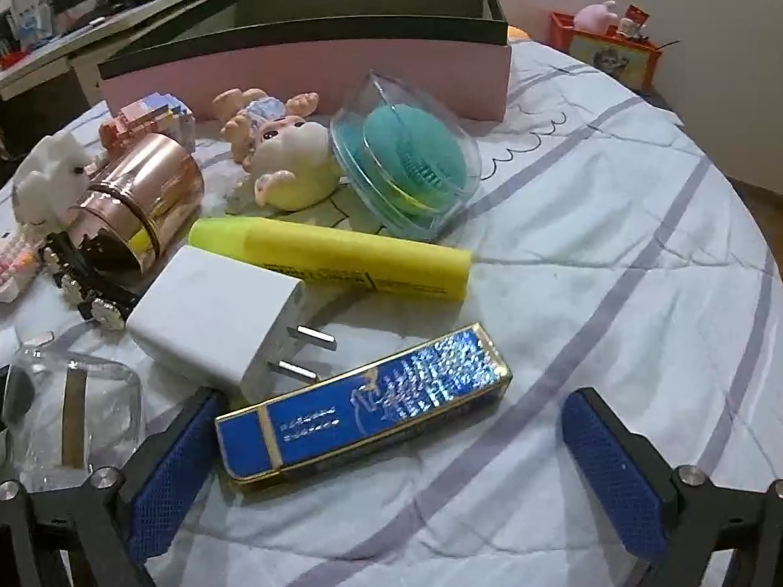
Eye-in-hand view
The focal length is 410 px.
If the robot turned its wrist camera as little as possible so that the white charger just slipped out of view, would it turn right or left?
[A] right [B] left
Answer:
A
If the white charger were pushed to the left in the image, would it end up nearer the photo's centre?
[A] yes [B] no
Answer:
B
